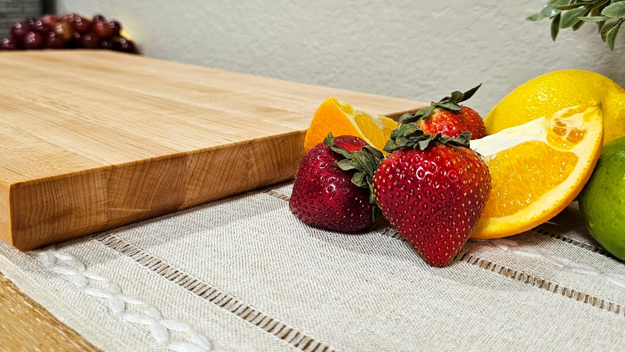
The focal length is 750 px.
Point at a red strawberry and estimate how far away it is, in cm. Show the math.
Position in the image: (432, 191)
Endpoints: (412, 123), (450, 259)
Span in pixels = √((450 − 412)² + (259 − 123)²) = 141 px
Actual span ≈ 5.3 cm
Depth = focal length × actual span / span in pixels = 750 × 5.3 / 141 = 28.2 cm
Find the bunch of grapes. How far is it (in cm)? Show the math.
Position in the image: (68, 34)
Endpoints: (4, 39), (136, 46)
Span in pixels = √((136 − 4)² + (46 − 39)²) = 132 px
Actual span ≈ 13.3 cm
Depth = focal length × actual span / span in pixels = 750 × 13.3 / 132 = 75.6 cm
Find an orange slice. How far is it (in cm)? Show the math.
Position in the image: (538, 168)
Endpoints: (473, 236), (600, 103)
Span in pixels = √((600 − 473)² + (236 − 103)²) = 184 px
Actual span ≈ 7.5 cm
Depth = focal length × actual span / span in pixels = 750 × 7.5 / 184 = 30.6 cm
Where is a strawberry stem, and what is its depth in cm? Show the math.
Position in the image: (422, 138)
Endpoints: (387, 140), (471, 138)
Span in pixels = √((471 − 387)² + (140 − 138)²) = 84 px
Actual span ≈ 3.2 cm
Depth = focal length × actual span / span in pixels = 750 × 3.2 / 84 = 28.6 cm
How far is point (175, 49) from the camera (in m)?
0.750
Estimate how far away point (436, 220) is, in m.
0.282
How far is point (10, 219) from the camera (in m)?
0.280
